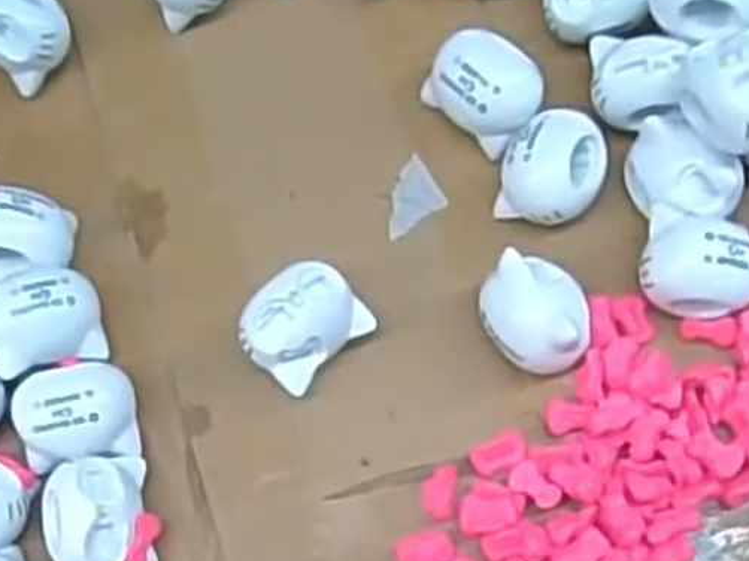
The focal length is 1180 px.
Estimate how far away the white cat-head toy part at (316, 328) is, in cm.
25.8
